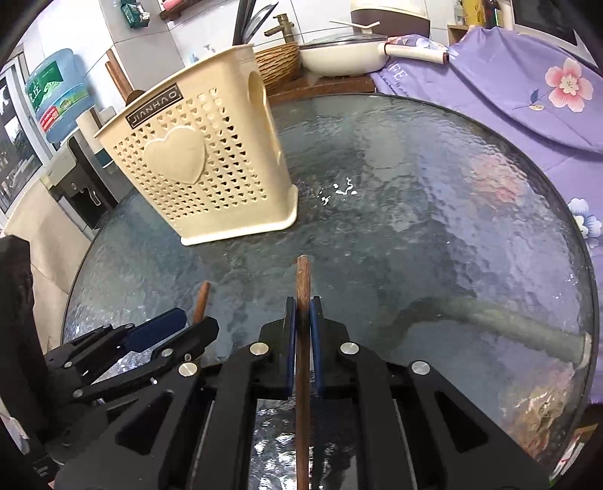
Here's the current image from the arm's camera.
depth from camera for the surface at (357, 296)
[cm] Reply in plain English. The distance from the camera to the surface at (357, 296) comes out to 15.4 cm.
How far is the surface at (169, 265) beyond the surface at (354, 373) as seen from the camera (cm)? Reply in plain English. Relative to the surface at (354, 373), the surface at (169, 265) is further back by 15.5 cm.
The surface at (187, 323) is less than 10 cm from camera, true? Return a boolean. false
